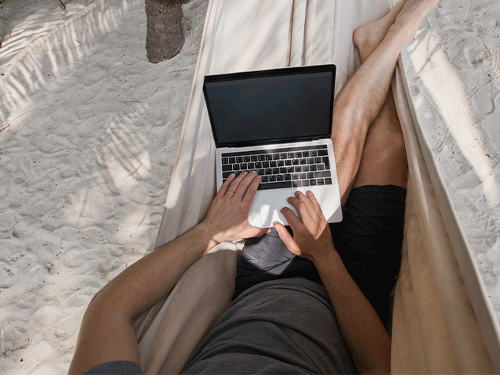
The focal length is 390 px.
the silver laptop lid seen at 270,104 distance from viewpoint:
88.9cm.
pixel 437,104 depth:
138.8cm.
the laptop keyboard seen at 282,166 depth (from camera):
99.9cm.
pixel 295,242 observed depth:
95.8cm.
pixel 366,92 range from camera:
108.7cm.
